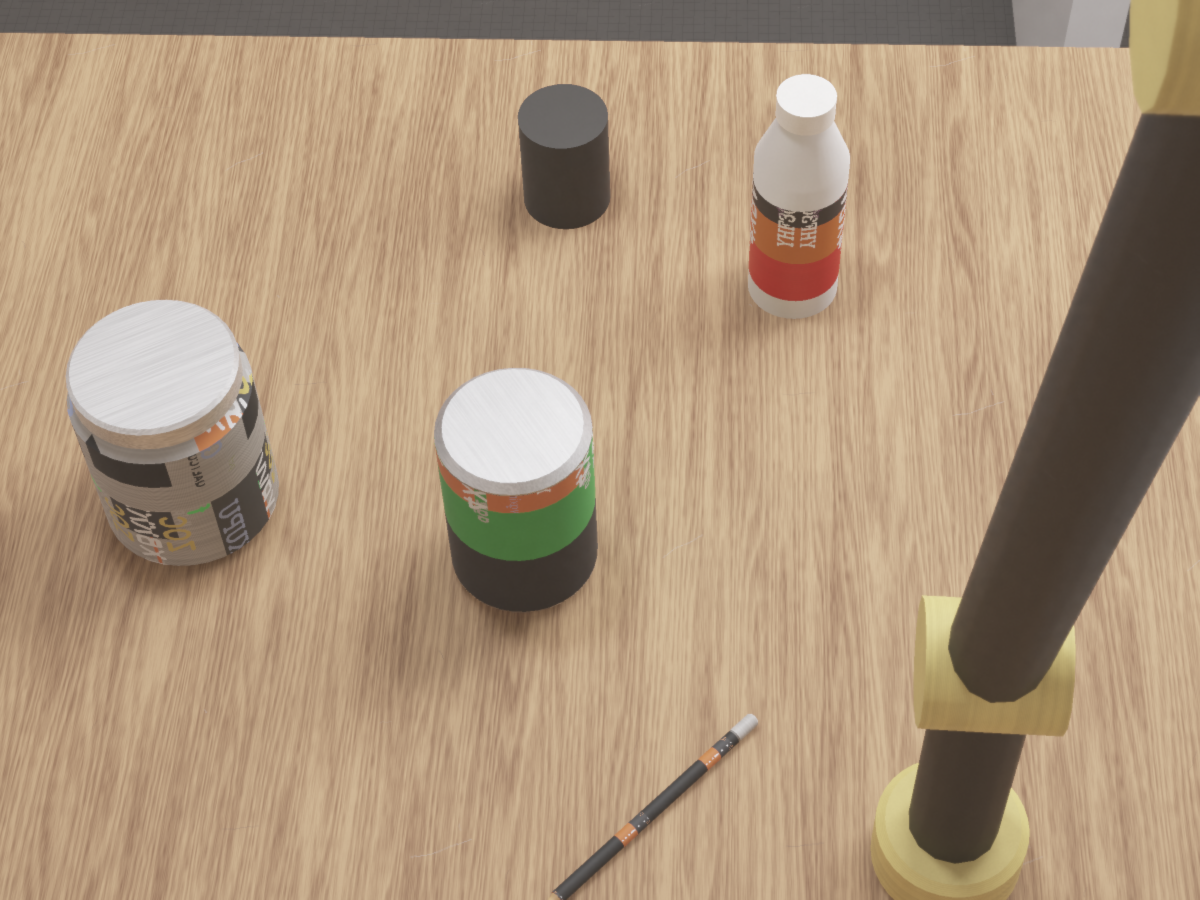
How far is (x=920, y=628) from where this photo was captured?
0.84m

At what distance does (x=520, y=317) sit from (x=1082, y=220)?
1.061ft

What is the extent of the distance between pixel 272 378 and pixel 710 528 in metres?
0.26

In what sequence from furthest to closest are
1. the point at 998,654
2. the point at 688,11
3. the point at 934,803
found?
the point at 688,11 > the point at 934,803 > the point at 998,654

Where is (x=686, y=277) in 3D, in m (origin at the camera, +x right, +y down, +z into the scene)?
(0.048, -0.096, 1.180)

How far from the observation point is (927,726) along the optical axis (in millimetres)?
826

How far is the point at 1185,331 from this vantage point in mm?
503

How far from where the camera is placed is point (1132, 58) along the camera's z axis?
16.81 inches

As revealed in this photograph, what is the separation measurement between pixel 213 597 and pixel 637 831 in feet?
0.82

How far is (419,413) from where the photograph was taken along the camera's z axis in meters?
1.13

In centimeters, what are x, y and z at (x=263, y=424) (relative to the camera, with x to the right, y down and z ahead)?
(-16.7, -1.3, 105.4)

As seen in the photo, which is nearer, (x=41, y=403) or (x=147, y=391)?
(x=147, y=391)

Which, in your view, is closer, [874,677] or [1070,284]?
[874,677]

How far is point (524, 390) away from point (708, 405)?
16.0 centimetres

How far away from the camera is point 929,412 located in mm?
1121

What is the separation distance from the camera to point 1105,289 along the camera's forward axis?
1.668 feet

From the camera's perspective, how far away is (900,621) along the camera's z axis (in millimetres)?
1046
